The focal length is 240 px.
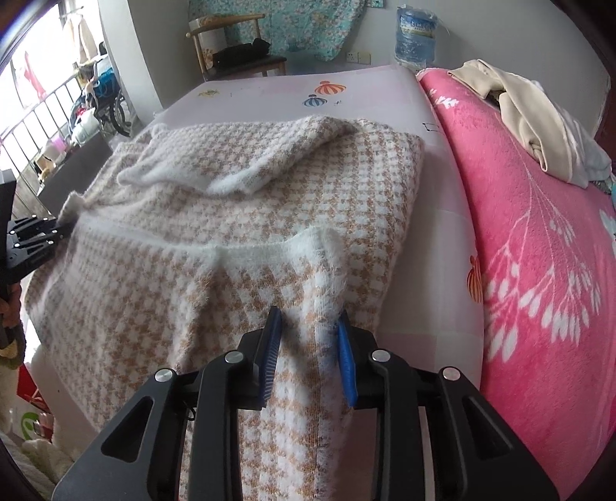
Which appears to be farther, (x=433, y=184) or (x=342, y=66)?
(x=342, y=66)

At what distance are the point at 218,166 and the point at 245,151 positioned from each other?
28 millimetres

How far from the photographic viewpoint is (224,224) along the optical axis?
0.167 metres

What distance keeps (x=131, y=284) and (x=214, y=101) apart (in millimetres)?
448

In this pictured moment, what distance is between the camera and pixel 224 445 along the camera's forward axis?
0.040 metres

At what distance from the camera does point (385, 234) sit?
0.142m

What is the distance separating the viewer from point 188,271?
131 millimetres

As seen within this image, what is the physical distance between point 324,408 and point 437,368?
0.077m

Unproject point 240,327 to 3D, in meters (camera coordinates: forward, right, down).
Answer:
(0.125, -0.036, 0.040)

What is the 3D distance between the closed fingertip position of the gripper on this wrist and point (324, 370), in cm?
3.6

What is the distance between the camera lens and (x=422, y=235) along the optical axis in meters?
0.163

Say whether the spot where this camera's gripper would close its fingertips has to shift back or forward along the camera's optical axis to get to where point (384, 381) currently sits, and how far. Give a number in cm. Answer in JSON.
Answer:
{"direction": "back", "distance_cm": 6.2}

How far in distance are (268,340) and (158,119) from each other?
0.582m

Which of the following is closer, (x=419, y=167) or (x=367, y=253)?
(x=367, y=253)

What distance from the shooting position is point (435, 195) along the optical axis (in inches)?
7.13

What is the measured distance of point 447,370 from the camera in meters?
0.063

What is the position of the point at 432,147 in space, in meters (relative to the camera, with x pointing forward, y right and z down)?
(0.216, 0.142, -0.120)

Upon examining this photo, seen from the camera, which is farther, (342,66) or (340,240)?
(342,66)

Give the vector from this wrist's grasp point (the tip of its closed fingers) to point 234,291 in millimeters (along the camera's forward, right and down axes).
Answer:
(0, -41, -16)

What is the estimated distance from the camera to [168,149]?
0.224 meters

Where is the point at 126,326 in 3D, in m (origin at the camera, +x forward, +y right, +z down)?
(0.126, -0.126, 0.050)

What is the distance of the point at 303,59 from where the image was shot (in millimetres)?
1214

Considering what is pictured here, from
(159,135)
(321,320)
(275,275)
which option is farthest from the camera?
(159,135)

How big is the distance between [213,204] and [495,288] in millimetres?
244

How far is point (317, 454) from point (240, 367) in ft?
0.208

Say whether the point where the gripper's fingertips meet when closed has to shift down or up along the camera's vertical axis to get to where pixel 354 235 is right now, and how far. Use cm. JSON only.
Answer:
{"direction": "up", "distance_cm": 4.8}

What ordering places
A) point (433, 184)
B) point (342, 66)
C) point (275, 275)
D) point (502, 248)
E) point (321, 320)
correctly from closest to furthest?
1. point (321, 320)
2. point (275, 275)
3. point (502, 248)
4. point (433, 184)
5. point (342, 66)
